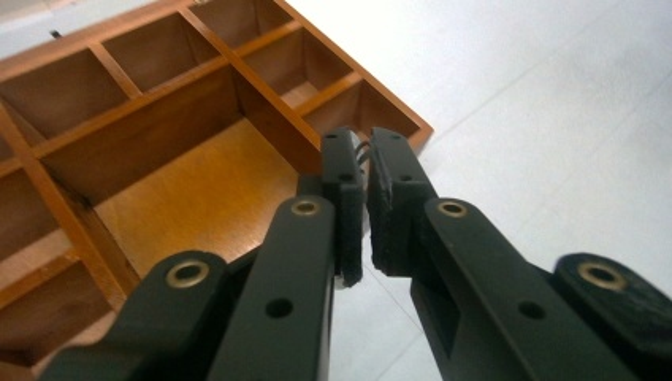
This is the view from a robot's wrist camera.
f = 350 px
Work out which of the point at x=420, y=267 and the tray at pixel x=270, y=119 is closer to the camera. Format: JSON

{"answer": "point at x=420, y=267"}

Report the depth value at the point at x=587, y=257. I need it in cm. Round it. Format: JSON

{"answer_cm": 7}

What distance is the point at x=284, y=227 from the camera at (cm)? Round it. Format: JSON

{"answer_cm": 7}

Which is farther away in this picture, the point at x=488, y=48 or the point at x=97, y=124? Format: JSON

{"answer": "point at x=488, y=48"}

